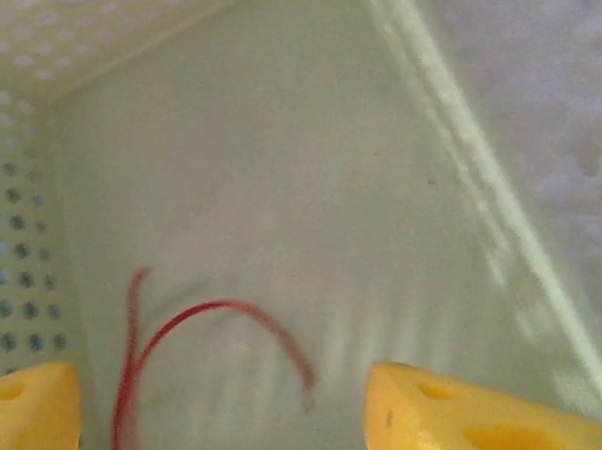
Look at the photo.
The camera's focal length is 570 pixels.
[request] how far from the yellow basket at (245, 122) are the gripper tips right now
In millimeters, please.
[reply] 199 millimeters.
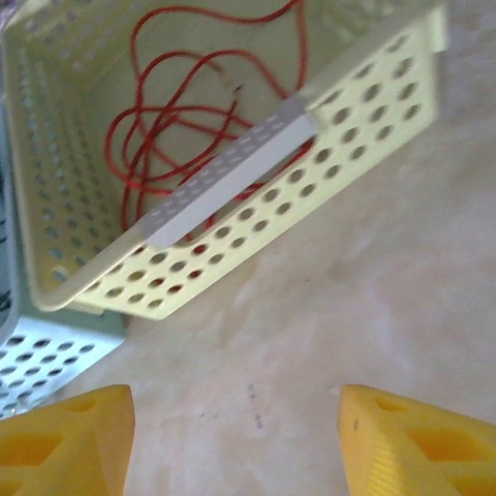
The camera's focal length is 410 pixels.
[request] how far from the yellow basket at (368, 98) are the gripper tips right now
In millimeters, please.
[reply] 133 millimeters.
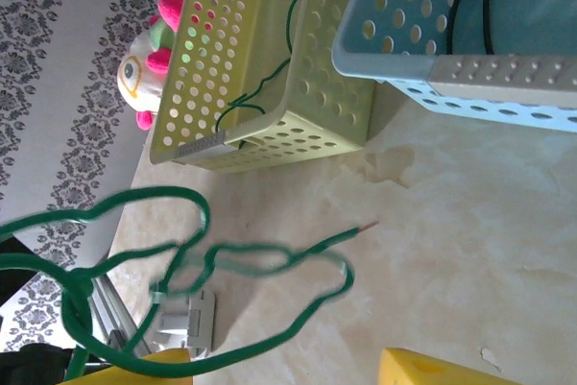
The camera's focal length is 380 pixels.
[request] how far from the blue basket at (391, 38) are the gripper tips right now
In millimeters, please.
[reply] 180 millimeters.
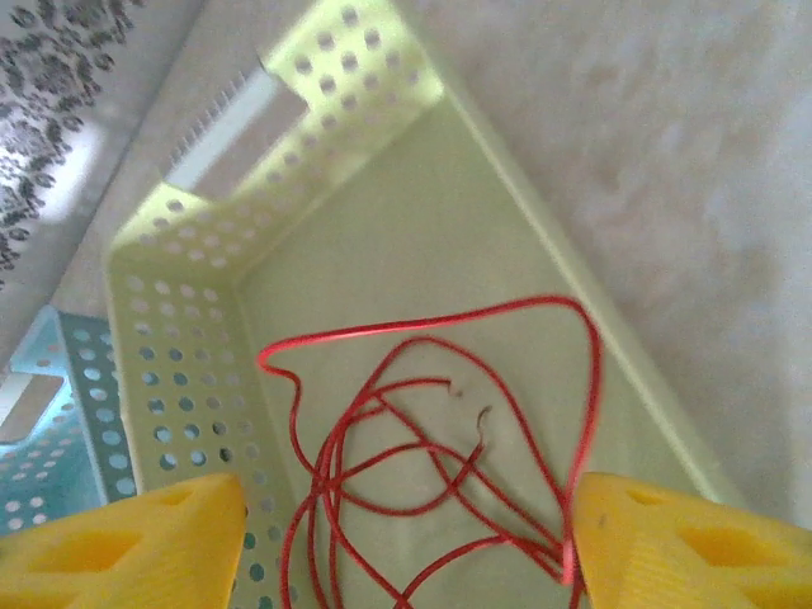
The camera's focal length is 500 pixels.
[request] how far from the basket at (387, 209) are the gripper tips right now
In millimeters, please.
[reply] 197 millimeters.
